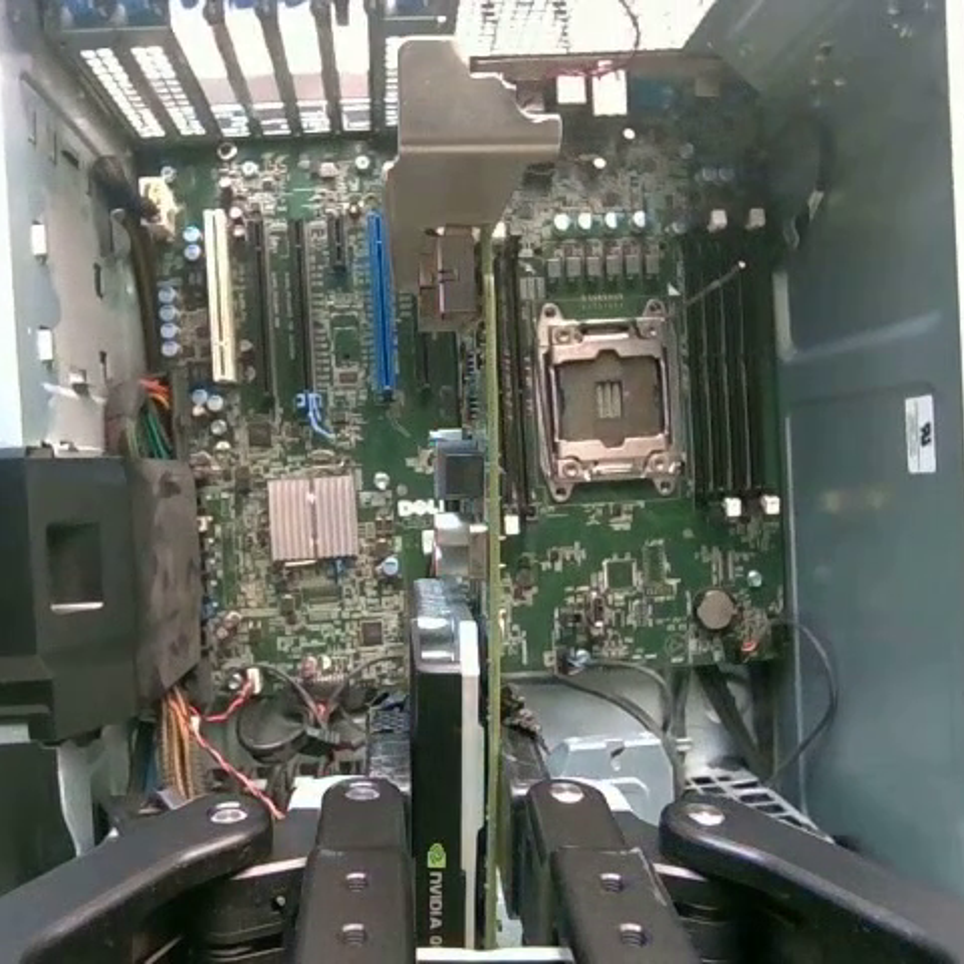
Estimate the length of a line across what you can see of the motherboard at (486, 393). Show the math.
True size ≈ 30.9 cm
Endpoints: (171, 425), (770, 366)
Apparent size = √((770 − 171)² + (425 − 366)²) = 602 px
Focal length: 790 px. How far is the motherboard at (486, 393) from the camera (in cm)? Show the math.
Depth = focal length × true size / apparent size = 790 × 30.9 / 602 = 40.5 cm
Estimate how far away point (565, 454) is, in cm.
40.9
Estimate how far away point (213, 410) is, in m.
0.403
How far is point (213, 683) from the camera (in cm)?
40.7
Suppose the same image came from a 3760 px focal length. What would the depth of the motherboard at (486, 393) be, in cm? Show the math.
Depth = focal length × true size / apparent size = 3760 × 30.9 / 602 = 193.0 cm
